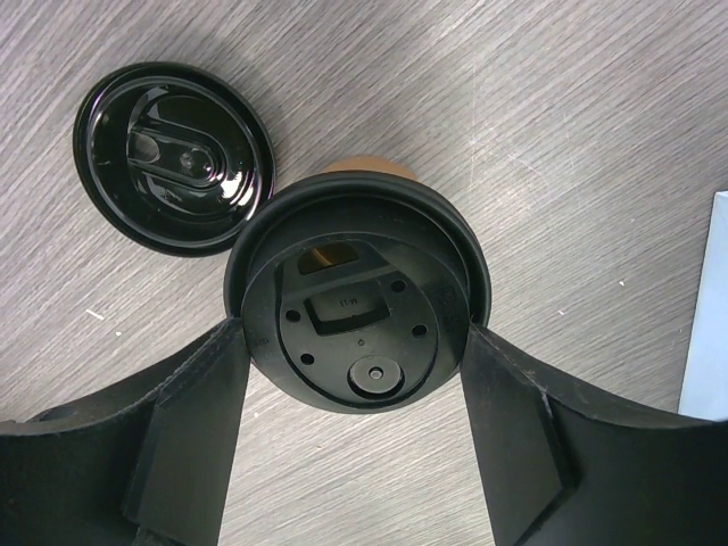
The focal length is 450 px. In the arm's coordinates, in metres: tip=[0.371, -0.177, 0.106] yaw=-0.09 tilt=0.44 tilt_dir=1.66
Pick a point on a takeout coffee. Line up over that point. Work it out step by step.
Takeout coffee: at (357, 307)
Spot straight below the gripper: (355, 330)
Offset right in the image ≈ 0.001 m
Offset up in the image ≈ 0.012 m
Image right, in the arm's axes = (cos(yaw), sin(yaw)) = (cos(-0.09), sin(-0.09)) = (0.996, -0.090)
Image up, in the arm's axes = (-sin(yaw), cos(yaw)) = (0.090, 0.996)
Move = offset right × image right + offset up × image up = 0.001 × (0.996, -0.090) + 0.012 × (0.090, 0.996) = (0.002, 0.012) m
Goal = tip + move = (0.371, -0.177) + (0.002, 0.012) = (0.373, -0.165) m
Distance to move = √(0.002² + 0.012²) = 0.012 m
Lined up before moving (within 0.02 m)? 0.012 < 0.02, so yes
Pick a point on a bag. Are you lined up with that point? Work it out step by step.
Bag: at (708, 307)
Spot straight below the gripper: (355, 330)
Offset right in the image ≈ 0.185 m
Offset up in the image ≈ -0.038 m, after correcting for the viewing angle (in raw pixels, the point is above the landing spot)
Image right, in the arm's axes = (cos(yaw), sin(yaw)) = (cos(-0.09), sin(-0.09)) = (0.996, -0.090)
Image up, in the arm's axes = (-sin(yaw), cos(yaw)) = (0.090, 0.996)
Move = offset right × image right + offset up × image up = 0.185 × (0.996, -0.090) + (-0.038) × (0.090, 0.996) = (0.181, -0.054) m
Goal = tip + move = (0.371, -0.177) + (0.181, -0.054) = (0.552, -0.231) m
Distance to move = √(0.181² + (-0.054)²) = 0.189 m
Lined up (within 0.02 m)? 0.189 ≥ 0.02, so no
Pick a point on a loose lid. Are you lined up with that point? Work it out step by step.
Loose lid: at (172, 157)
Spot straight below the gripper: (355, 330)
Offset right in the image ≈ -0.097 m
Offset up in the image ≈ 0.039 m
Image right, in the arm's axes = (cos(yaw), sin(yaw)) = (cos(-0.09), sin(-0.09)) = (0.996, -0.090)
Image up, in the arm's axes = (-sin(yaw), cos(yaw)) = (0.090, 0.996)
Move = offset right × image right + offset up × image up = -0.097 × (0.996, -0.090) + 0.039 × (0.090, 0.996) = (-0.093, 0.048) m
Goal = tip + move = (0.371, -0.177) + (-0.093, 0.048) = (0.278, -0.129) m
Distance to move = √((-0.093)² + 0.048²) = 0.105 m
Lined up (within 0.02 m)? 0.105 ≥ 0.02, so no
